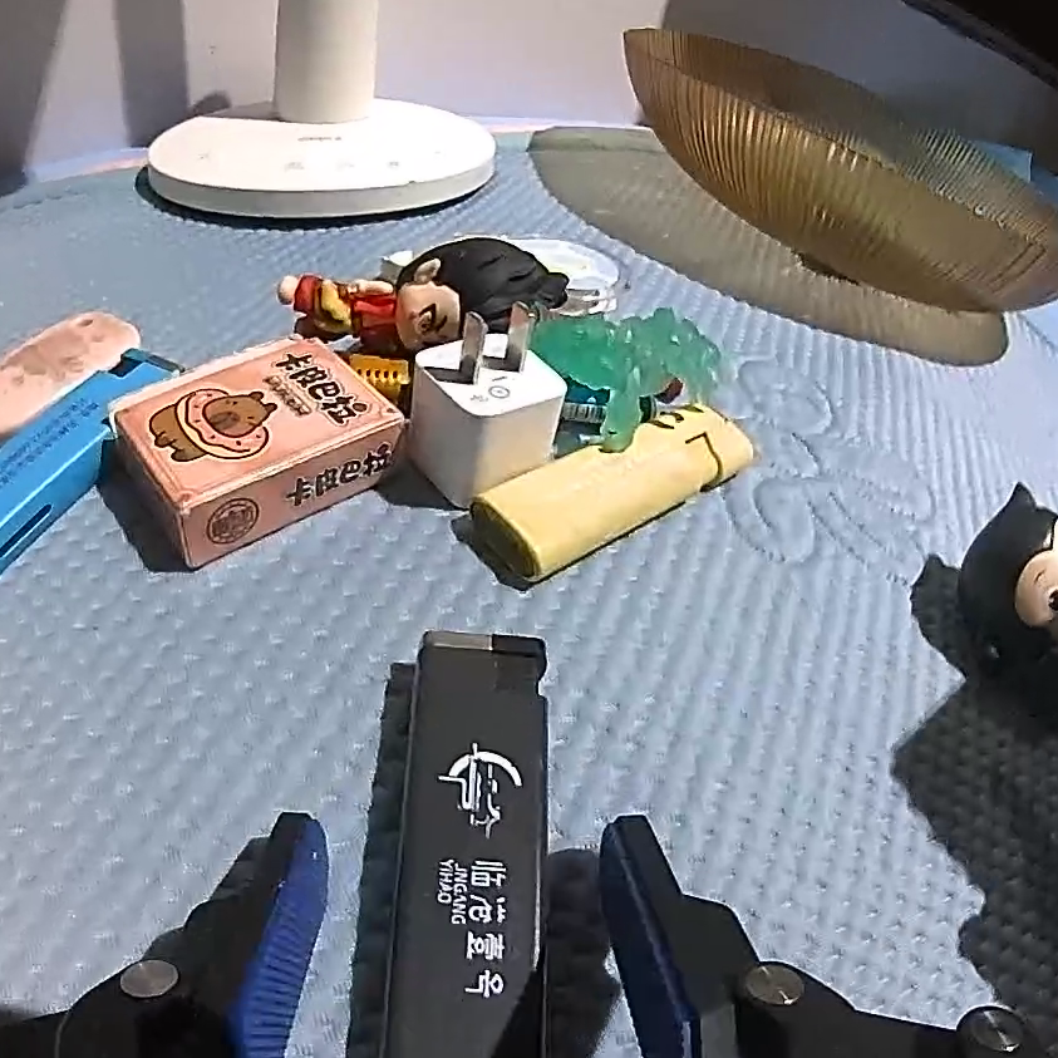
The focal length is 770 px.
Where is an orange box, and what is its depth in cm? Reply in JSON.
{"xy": [237, 447], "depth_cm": 15.1}
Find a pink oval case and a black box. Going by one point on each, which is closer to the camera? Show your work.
Pink oval case: at (77, 345), depth ≈ 18.3 cm
Black box: at (467, 985), depth ≈ 10.3 cm
Comparison: 10.3 < 18.3
Closer to the camera: black box
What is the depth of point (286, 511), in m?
0.161
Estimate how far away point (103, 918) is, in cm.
11.1
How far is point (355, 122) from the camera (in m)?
0.304
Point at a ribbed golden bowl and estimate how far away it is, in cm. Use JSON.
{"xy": [879, 198], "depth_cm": 21.6}
